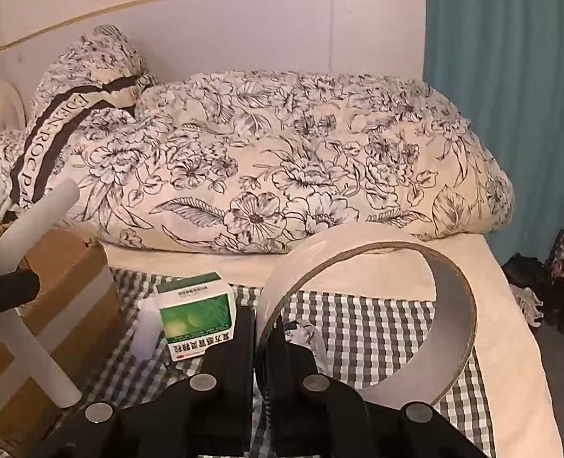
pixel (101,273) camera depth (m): 0.38
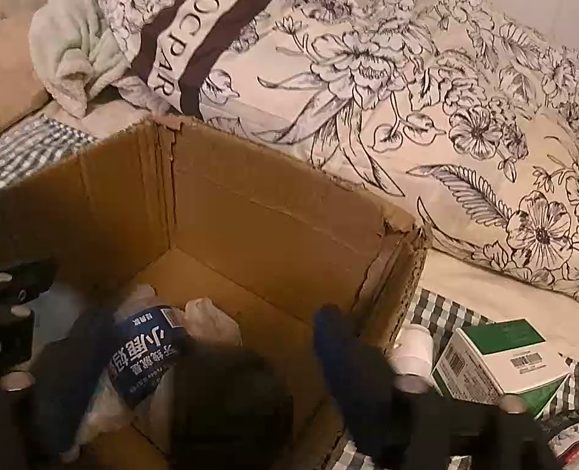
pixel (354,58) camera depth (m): 0.41
